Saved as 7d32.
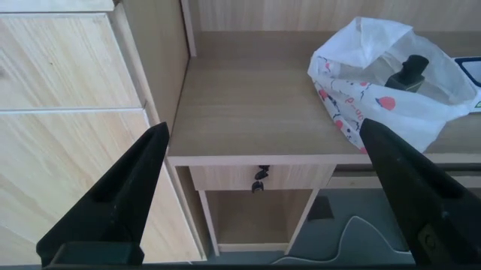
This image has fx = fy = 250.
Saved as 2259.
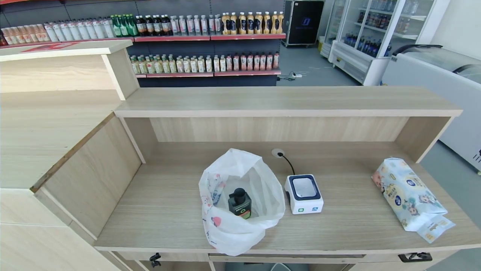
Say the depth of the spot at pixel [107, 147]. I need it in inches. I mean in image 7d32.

16.5 in

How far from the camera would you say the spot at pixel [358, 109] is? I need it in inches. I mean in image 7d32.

16.8 in

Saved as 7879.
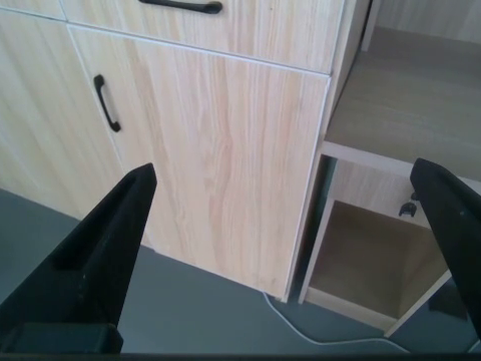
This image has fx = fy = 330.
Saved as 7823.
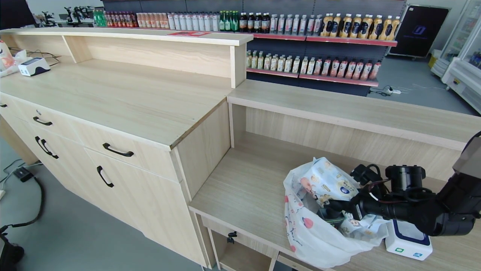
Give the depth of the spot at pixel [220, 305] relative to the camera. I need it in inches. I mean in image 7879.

42.6 in

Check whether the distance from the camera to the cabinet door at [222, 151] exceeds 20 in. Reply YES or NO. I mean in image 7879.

YES

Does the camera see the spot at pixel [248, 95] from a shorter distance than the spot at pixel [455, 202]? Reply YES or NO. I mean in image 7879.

NO

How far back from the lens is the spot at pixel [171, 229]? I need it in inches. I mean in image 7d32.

27.5 in

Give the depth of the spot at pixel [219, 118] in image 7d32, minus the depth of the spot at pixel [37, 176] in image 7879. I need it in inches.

-26.6 in

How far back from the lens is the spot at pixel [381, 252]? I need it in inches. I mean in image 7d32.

39.9 in

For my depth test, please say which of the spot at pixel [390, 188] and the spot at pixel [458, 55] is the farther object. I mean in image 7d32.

the spot at pixel [458, 55]

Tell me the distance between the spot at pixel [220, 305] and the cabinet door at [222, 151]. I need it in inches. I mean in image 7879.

25.3 in

